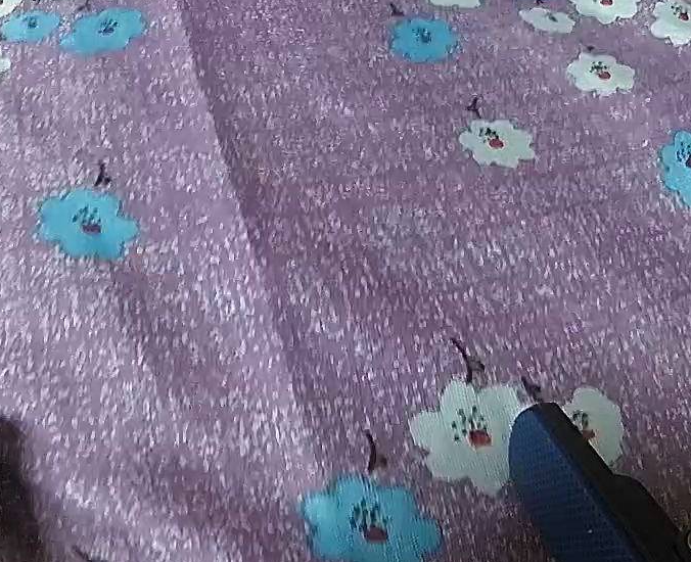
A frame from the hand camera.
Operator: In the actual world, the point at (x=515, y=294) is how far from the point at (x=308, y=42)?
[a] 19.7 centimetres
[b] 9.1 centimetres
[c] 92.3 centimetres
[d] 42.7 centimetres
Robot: b
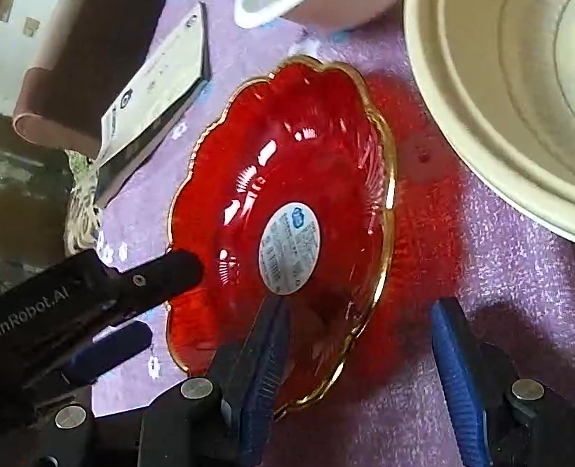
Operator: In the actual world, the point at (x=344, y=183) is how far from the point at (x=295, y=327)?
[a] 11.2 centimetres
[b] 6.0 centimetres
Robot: b
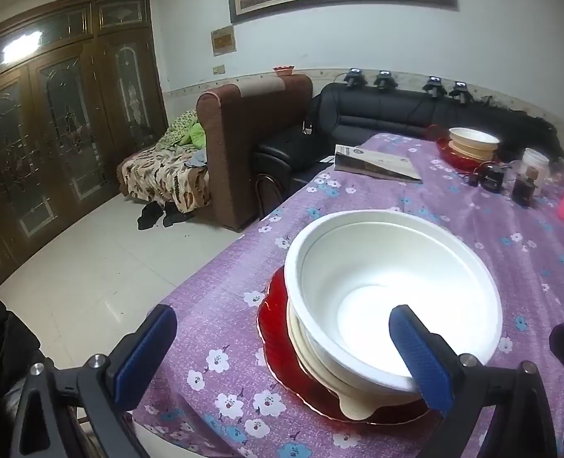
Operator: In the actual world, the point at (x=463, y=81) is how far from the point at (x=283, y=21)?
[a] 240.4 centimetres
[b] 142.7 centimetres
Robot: b
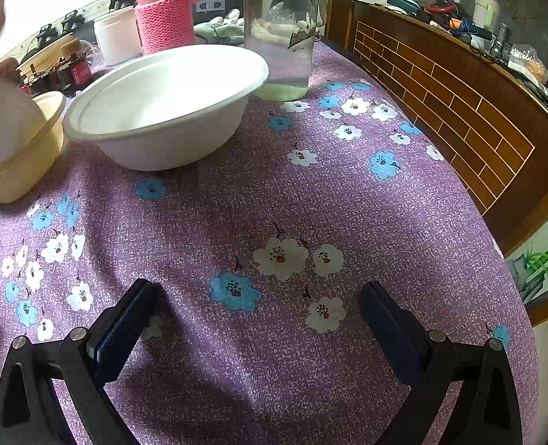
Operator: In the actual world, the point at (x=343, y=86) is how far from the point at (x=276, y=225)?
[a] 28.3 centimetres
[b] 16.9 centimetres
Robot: b
